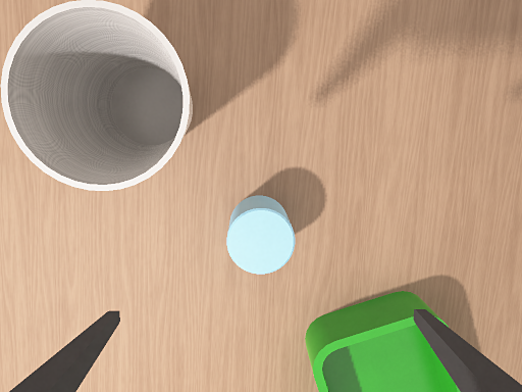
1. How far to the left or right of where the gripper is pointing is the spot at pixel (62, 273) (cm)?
15.4 cm left to line up with the spot at pixel (62, 273).
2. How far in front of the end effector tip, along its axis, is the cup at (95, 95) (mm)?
136 mm from the fingertips.
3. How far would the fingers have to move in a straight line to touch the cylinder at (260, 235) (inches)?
Roughly 4.7 in.
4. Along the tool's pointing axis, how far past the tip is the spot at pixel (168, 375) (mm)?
164 mm along the approach axis.
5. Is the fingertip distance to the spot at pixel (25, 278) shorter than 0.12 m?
No
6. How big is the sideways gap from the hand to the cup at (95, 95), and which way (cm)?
Best guess: 11.0 cm left.
